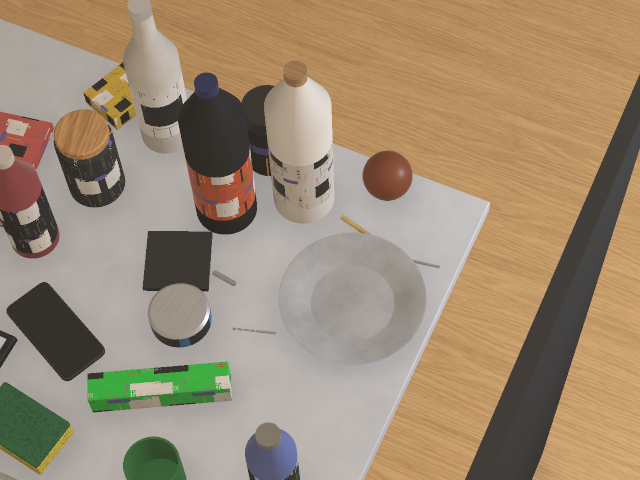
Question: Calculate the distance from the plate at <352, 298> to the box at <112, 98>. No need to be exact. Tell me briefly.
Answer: Roughly 0.5 meters in a straight line.

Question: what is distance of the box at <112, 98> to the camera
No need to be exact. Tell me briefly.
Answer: About 2.1 meters.

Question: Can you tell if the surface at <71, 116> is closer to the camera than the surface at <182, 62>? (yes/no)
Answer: yes

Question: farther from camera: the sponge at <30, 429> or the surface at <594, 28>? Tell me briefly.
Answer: The surface at <594, 28>, by depth.

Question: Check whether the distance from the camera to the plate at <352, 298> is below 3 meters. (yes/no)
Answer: yes

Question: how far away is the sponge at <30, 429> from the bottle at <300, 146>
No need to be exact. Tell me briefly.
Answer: roughly 0.5 meters

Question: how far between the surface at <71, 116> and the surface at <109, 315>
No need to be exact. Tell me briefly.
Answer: Around 0.3 meters.

